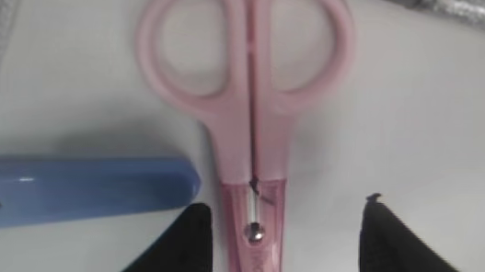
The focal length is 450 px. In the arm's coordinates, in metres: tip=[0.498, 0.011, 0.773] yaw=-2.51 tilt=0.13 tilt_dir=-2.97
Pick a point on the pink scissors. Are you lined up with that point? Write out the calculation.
Pink scissors: pixel (255, 123)
Going straight down, the gripper lands at: (280, 206)
Gap right in the image ≈ -0.007 m
Gap up in the image ≈ 0.026 m
Image right, in the arm's axes = (cos(yaw), sin(yaw)) = (cos(-2.51), sin(-2.51)) = (-0.807, -0.590)
Image up, in the arm's axes = (-sin(yaw), cos(yaw)) = (0.590, -0.807)
Move = gap right * image right + gap up * image up = -0.007 * (-0.807, -0.590) + 0.026 * (0.590, -0.807) = (0.021, -0.017) m
New position = tip + move = (0.498, 0.011) + (0.021, -0.017) = (0.519, -0.006) m
Distance to move = sqrt(0.021^2 + (-0.017)^2) = 0.027 m
Lined up (within 0.02 m)? 0.027 >= 0.02, so no
